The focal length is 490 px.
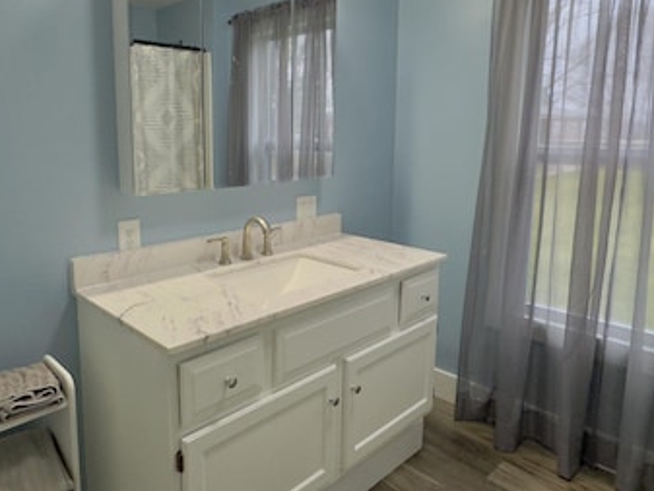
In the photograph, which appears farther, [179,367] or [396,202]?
[396,202]

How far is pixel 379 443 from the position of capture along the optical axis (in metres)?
1.95

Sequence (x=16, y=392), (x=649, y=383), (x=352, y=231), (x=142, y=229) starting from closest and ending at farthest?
(x=16, y=392) → (x=142, y=229) → (x=649, y=383) → (x=352, y=231)

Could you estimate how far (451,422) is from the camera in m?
2.59

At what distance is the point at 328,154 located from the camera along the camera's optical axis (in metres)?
2.23

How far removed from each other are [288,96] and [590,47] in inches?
47.6

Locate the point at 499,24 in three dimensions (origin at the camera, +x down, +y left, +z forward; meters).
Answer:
(-0.98, -0.74, 2.15)

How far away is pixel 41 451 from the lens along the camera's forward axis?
53.9 inches

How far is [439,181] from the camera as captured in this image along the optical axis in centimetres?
257

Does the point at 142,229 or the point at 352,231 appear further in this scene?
the point at 352,231

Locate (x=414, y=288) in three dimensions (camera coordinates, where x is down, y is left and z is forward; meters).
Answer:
(0.15, -0.32, 1.99)

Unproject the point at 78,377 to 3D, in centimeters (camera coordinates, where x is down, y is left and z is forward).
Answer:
(43, 84, 159)

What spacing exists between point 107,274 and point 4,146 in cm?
51

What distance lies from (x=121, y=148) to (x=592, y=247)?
1.82 m

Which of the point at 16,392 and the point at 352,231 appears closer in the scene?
the point at 16,392

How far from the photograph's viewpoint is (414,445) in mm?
2304

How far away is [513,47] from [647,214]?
846 mm

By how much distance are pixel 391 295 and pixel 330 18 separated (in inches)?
48.8

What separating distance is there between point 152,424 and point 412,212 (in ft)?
5.91

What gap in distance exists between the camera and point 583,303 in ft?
6.90

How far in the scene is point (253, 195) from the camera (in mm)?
2015

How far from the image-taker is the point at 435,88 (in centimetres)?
248

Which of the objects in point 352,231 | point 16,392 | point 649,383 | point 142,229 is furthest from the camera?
point 352,231
